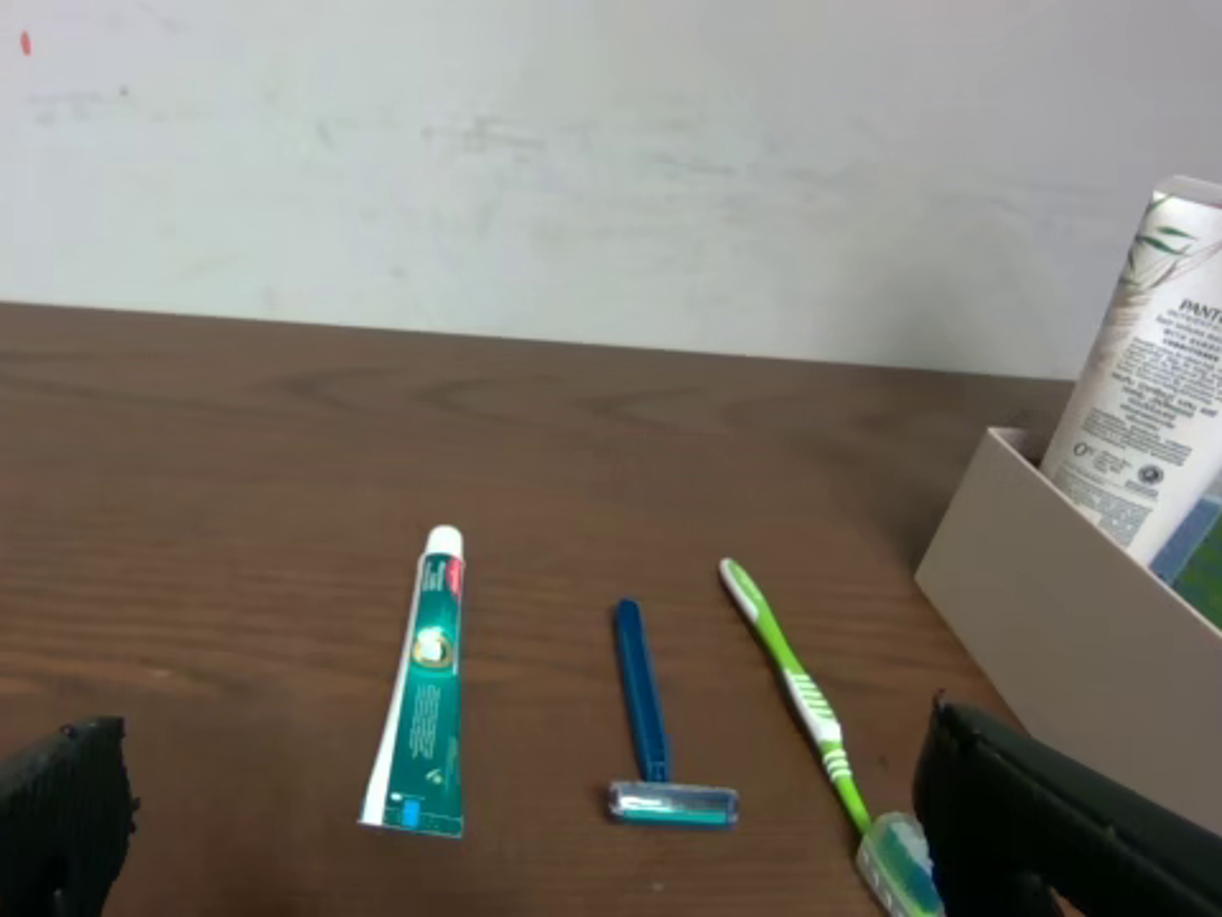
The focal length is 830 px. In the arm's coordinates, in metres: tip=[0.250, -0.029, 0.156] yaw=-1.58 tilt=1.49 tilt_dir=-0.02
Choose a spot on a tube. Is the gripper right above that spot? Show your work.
Tube: pixel (1205, 347)
Where the gripper would land: below the image
Gap right in the image ~ 0.256 m
Gap up in the image ~ 0.214 m
Image right, in the arm's axes = (cos(yaw), sin(yaw)) = (cos(-1.58), sin(-1.58)) = (-0.009, -1.000)
Image up, in the arm's axes = (-sin(yaw), cos(yaw)) = (1.000, -0.009)
Move = gap right * image right + gap up * image up = 0.256 * (-0.009, -1.000) + 0.214 * (1.000, -0.009) = (0.212, -0.258) m
Target = tip + move = (0.250, -0.029) + (0.212, -0.258) = (0.462, -0.287) m
Distance to move = sqrt(0.212**2 + (-0.258)**2) = 0.334 m
Lined up (within 0.02 m)? 0.334 >= 0.02, so no
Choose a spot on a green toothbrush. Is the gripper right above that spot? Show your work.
Green toothbrush: pixel (894, 857)
Where the gripper would land: below the image
Gap right in the image ~ 0.149 m
Gap up in the image ~ 0.098 m
Image right, in the arm's axes = (cos(yaw), sin(yaw)) = (cos(-1.58), sin(-1.58)) = (-0.009, -1.000)
Image up, in the arm's axes = (-sin(yaw), cos(yaw)) = (1.000, -0.009)
Move = gap right * image right + gap up * image up = 0.149 * (-0.009, -1.000) + 0.098 * (1.000, -0.009) = (0.097, -0.150) m
Target = tip + move = (0.250, -0.029) + (0.097, -0.150) = (0.347, -0.179) m
Distance to move = sqrt(0.097**2 + (-0.150)**2) = 0.179 m
Lined up (within 0.02 m)? 0.179 >= 0.02, so no
